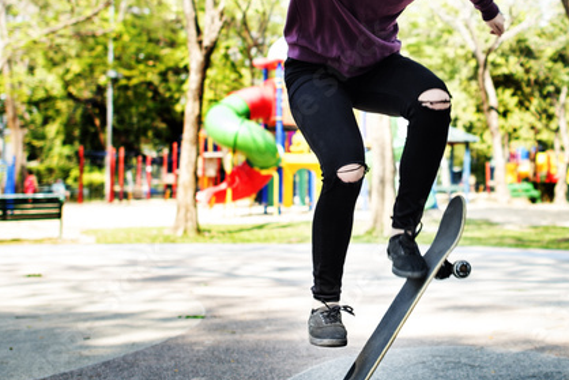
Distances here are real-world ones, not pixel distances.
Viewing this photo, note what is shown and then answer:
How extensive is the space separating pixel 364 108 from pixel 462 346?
2.09m

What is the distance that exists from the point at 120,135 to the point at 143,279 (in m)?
35.8

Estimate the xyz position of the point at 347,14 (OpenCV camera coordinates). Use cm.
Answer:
(26, -73, 329)

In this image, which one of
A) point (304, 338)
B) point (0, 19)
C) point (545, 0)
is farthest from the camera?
point (545, 0)

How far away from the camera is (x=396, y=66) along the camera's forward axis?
11.3 ft

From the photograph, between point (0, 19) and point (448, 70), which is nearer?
point (0, 19)

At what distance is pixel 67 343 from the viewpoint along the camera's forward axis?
215 inches

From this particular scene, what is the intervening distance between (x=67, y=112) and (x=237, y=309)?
3722 centimetres

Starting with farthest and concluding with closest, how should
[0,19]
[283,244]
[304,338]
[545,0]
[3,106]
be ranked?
[3,106], [545,0], [0,19], [283,244], [304,338]

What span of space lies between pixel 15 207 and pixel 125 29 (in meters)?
19.2

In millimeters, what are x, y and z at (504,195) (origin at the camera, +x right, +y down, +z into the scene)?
(8288, 262, 29521)

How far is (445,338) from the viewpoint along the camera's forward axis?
520 centimetres

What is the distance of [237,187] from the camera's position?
25.2 metres

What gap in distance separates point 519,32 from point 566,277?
23.9 meters

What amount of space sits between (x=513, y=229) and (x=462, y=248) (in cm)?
413

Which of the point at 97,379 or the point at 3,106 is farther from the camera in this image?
the point at 3,106

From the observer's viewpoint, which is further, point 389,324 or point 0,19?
point 0,19

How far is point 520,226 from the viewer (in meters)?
17.1

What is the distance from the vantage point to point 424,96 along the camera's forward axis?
327 centimetres

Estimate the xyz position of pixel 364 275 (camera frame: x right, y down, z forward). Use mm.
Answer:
(897, 941, 8972)

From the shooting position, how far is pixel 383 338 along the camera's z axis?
3367 mm

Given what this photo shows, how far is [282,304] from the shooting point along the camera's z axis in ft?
22.6

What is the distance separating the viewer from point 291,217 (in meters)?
21.6
